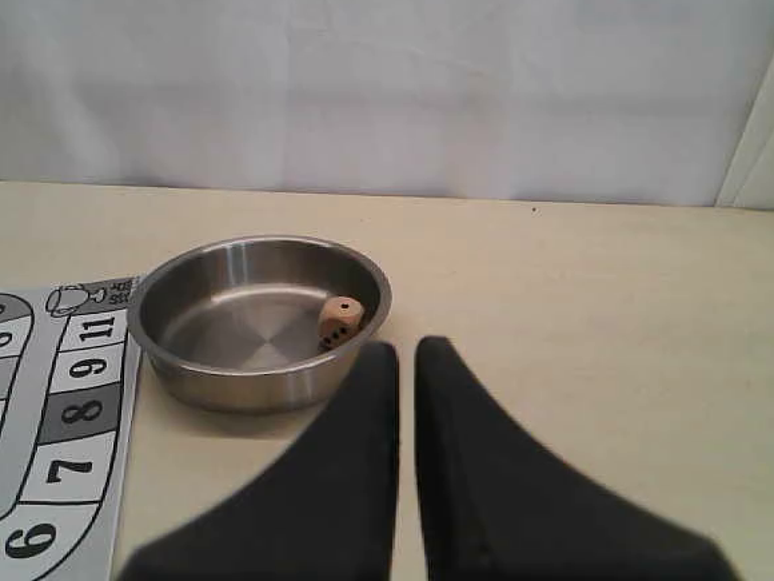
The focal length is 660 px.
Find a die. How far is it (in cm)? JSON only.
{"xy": [342, 314], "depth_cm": 46.7}
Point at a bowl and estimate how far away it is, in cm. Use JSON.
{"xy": [223, 317], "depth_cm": 51.4}
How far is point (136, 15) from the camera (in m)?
0.647
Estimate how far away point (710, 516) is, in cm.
35.8
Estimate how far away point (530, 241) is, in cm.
64.7
